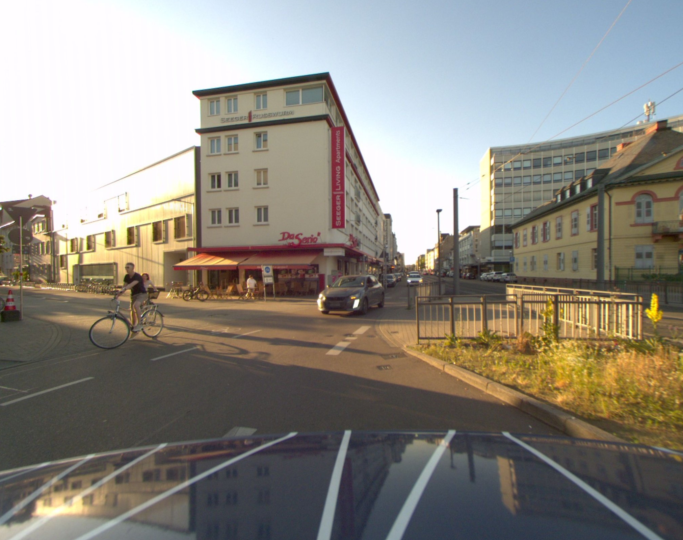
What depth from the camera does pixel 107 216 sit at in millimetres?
35431

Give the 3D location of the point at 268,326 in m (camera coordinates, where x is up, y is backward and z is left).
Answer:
(-1.78, -9.62, 2.27)

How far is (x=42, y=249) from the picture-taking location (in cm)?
5183

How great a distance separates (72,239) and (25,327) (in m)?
42.0

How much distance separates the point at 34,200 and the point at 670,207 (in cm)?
10559

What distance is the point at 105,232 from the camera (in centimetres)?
3566

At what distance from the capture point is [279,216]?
76.4ft

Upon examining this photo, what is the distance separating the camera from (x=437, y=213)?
1548 centimetres

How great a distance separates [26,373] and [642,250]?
118 feet

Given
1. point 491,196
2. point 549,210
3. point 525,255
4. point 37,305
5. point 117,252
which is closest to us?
point 37,305

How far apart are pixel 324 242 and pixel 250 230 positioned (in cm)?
594

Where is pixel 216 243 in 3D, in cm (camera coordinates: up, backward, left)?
(205, -2440, 979)

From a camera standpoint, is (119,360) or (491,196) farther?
(491,196)

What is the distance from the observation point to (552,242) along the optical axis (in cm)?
3698

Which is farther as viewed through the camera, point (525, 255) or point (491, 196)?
point (491, 196)

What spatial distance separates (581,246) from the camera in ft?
101

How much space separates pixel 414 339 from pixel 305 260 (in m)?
13.9

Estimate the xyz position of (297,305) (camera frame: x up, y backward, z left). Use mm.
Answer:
(-1864, -15982, 2253)

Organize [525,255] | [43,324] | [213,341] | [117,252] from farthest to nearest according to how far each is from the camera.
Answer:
[525,255], [117,252], [43,324], [213,341]

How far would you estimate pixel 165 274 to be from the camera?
28003 mm

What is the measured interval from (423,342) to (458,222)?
1315 cm

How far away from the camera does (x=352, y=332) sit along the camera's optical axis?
8519mm

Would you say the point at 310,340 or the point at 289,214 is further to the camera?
the point at 289,214
